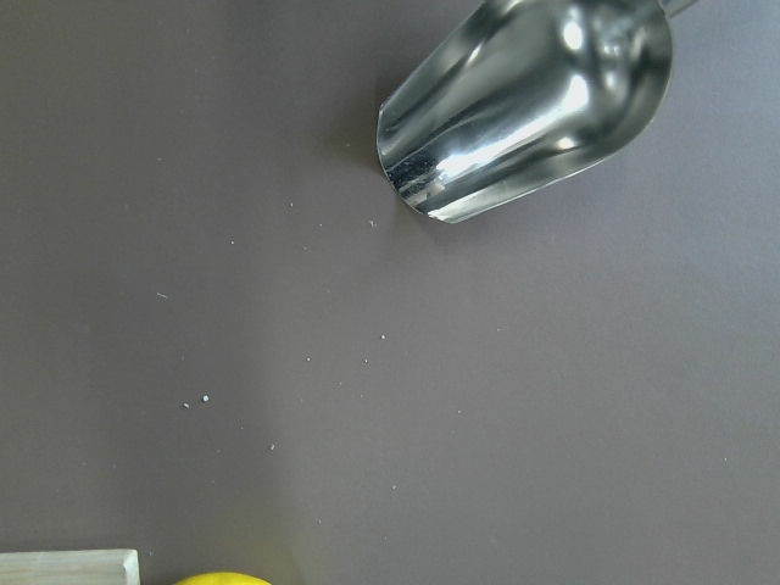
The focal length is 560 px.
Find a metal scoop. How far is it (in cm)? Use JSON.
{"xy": [536, 104], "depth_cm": 28.0}
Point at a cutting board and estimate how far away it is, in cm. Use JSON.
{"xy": [67, 567], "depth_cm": 30.5}
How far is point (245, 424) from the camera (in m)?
0.312
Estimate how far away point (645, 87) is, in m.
0.274
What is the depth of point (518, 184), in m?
0.287
